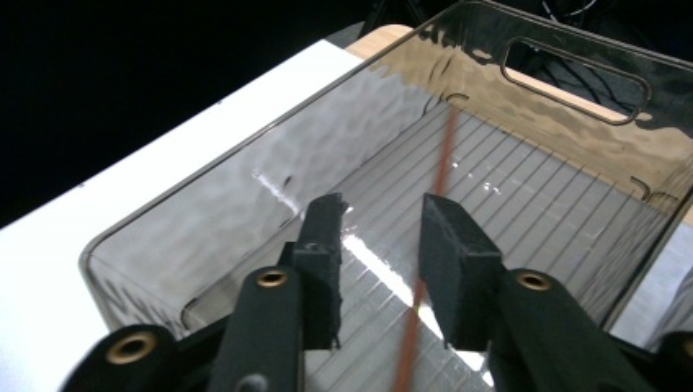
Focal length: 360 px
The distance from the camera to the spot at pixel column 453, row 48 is 10 in.
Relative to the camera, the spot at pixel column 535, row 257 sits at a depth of 8 in.
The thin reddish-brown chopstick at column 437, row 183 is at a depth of 9 in.
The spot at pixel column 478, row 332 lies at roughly 3 in from the camera.
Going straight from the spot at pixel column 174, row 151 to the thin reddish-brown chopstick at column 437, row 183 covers 8 in.
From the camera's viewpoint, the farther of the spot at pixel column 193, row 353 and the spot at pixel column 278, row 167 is the spot at pixel column 278, row 167.
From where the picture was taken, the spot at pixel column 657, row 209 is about 8 in away.
